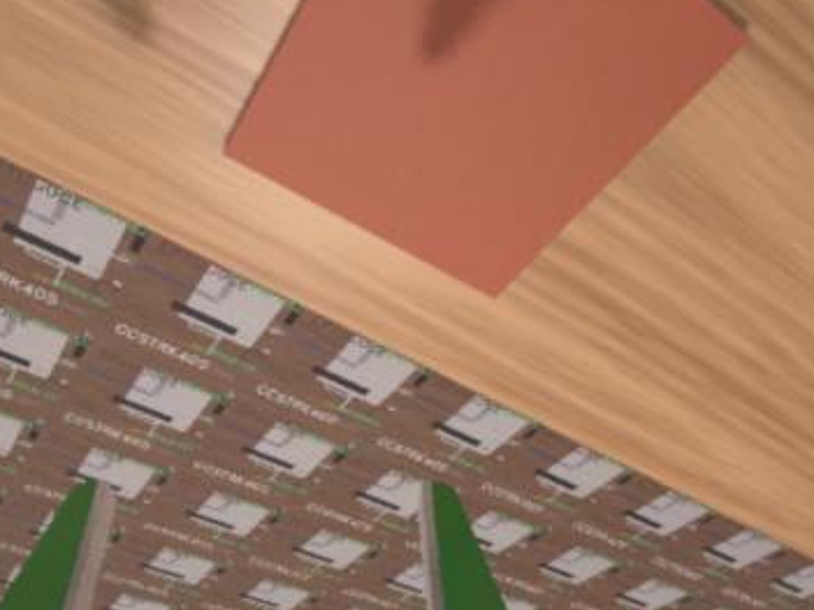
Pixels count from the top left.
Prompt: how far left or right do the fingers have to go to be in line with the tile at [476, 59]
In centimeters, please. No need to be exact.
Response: 4 to the right

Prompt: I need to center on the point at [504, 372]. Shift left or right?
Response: right

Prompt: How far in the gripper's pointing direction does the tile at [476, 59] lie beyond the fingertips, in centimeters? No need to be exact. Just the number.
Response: 7

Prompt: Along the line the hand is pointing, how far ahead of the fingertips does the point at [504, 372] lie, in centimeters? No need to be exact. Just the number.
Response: 8

